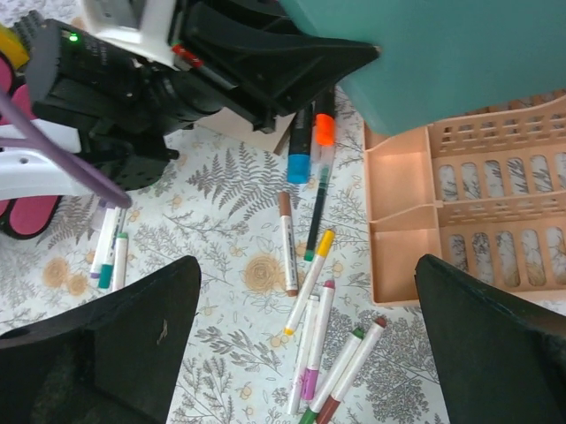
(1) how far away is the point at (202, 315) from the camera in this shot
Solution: About 45.3 centimeters.
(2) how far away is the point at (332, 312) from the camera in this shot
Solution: About 41.2 centimeters.
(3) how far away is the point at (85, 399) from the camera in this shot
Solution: About 7.6 centimeters.
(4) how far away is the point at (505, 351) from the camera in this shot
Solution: About 7.8 centimeters.
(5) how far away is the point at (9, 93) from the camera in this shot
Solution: About 46.4 centimeters.
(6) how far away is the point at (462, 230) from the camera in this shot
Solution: About 39.4 centimeters.
